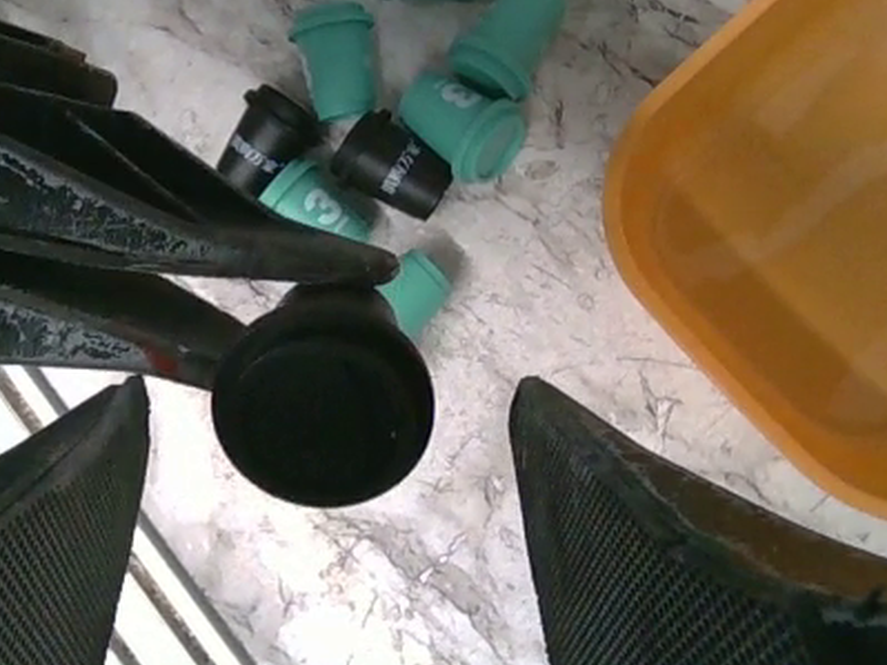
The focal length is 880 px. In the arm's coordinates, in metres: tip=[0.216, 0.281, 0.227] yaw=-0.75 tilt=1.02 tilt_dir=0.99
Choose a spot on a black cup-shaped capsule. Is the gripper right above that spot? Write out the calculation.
Black cup-shaped capsule: pixel (385, 163)
Spot straight below the gripper: (309, 408)
Gap right in the image: about -0.026 m (measured parallel to the ground, though from here the point appears right of the landing spot)
Gap up in the image: about 0.094 m
Image right, in the arm's axes = (cos(yaw), sin(yaw)) = (cos(-0.75), sin(-0.75)) = (0.732, -0.682)
Image up, in the arm's axes = (-sin(yaw), cos(yaw)) = (0.682, 0.732)
Move = gap right * image right + gap up * image up = -0.026 * (0.732, -0.682) + 0.094 * (0.682, 0.732) = (0.045, 0.087) m
New position = tip + move = (0.216, 0.281) + (0.045, 0.087) = (0.261, 0.368) m
Distance to move = sqrt(0.045^2 + 0.087^2) = 0.098 m
Lined up (within 0.02 m)? 0.098 >= 0.02, so no
